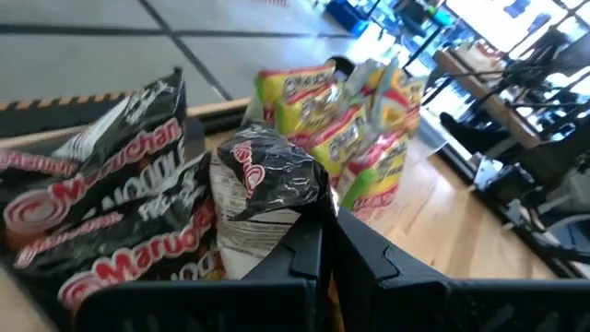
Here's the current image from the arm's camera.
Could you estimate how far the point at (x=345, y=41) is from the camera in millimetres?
About 3568mm.

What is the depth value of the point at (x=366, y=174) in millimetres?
About 281mm.

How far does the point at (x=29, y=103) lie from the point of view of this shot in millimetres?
About 1080mm.

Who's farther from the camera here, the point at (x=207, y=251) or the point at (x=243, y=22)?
The point at (x=243, y=22).

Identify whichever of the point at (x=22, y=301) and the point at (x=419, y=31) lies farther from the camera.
The point at (x=419, y=31).

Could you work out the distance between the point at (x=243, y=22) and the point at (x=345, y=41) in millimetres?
About 1548mm.

